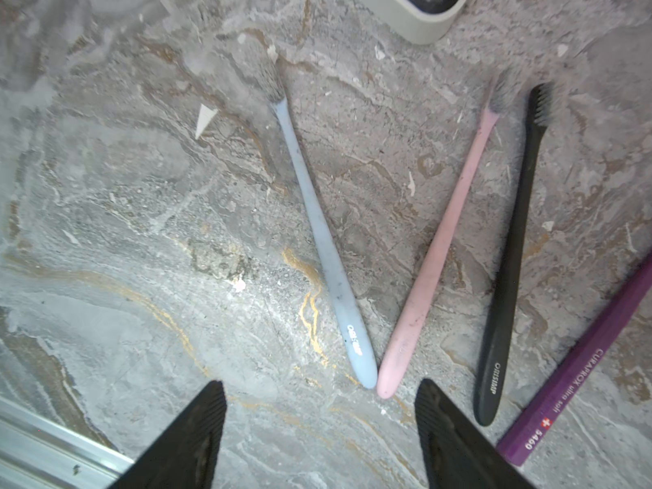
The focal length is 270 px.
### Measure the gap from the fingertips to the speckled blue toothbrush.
Looks like 3.6 inches.

